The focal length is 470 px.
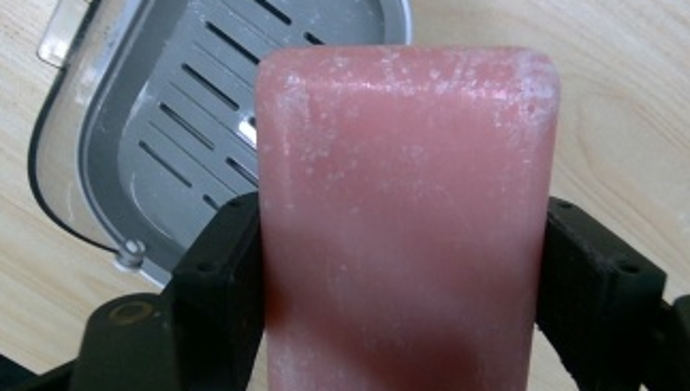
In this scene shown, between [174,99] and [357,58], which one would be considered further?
[174,99]

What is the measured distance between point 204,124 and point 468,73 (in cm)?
11.1

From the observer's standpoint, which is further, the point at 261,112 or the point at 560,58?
the point at 560,58

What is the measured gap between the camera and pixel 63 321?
0.229 metres

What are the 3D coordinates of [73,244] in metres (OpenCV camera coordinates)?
(-0.125, 0.023, 0.217)

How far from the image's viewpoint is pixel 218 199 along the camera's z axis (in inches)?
6.41

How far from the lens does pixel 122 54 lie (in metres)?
0.151

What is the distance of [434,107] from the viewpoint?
7.3cm

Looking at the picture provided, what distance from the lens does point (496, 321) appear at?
3.23 inches

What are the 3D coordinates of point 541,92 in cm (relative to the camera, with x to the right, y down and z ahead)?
(3.1, -1.6, 7.2)

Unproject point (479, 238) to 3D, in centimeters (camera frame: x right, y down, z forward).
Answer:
(2.3, 0.7, 7.8)

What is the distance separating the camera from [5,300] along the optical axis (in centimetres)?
22.8

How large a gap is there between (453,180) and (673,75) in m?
0.154

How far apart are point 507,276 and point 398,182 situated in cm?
2.5

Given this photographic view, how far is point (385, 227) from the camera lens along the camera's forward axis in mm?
79

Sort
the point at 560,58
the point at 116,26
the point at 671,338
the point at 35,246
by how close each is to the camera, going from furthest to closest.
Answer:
the point at 35,246
the point at 560,58
the point at 116,26
the point at 671,338

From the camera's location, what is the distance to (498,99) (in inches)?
2.84

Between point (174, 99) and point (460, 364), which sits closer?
point (460, 364)

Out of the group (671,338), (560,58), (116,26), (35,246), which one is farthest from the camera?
(35,246)

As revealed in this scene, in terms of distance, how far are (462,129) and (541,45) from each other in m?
0.125

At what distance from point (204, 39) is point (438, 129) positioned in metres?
0.111

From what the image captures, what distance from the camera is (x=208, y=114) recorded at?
0.522ft

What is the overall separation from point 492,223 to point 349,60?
3.6 cm
